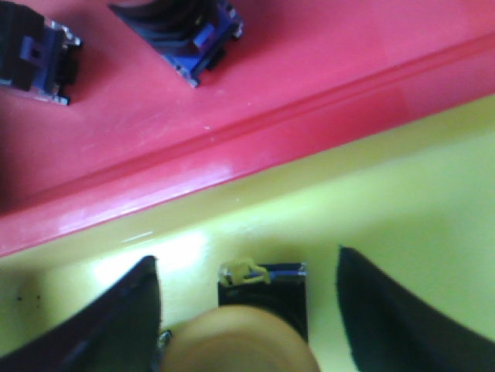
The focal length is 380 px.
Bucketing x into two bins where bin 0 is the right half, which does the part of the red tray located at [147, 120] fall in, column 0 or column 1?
column 1
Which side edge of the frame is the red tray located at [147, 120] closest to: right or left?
left
